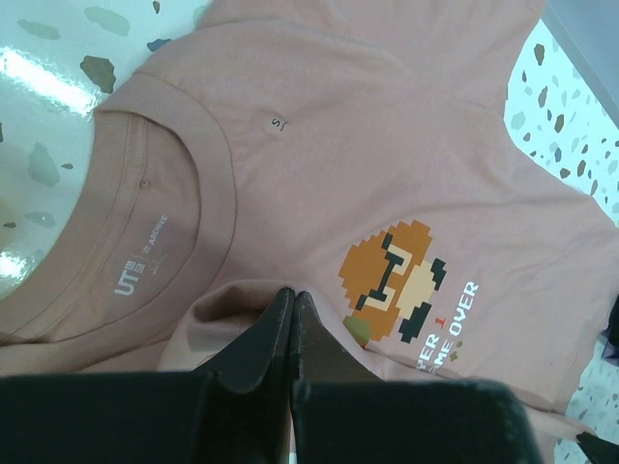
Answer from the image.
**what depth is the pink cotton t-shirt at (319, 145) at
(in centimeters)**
I'd estimate 26.7 centimetres.

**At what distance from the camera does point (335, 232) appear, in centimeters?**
It's about 28.7 centimetres away.

